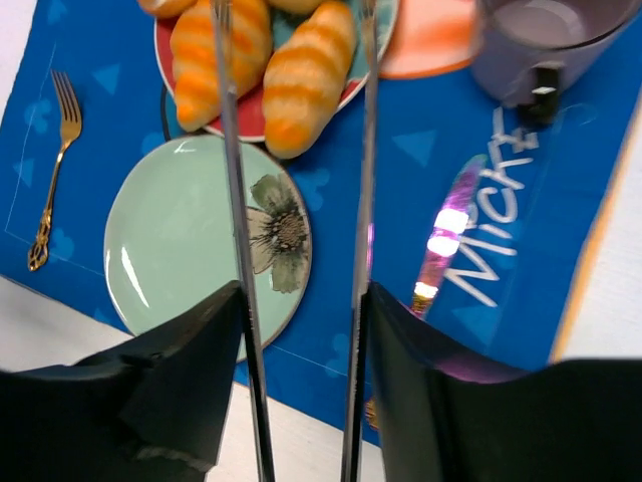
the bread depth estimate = 277 millimeters
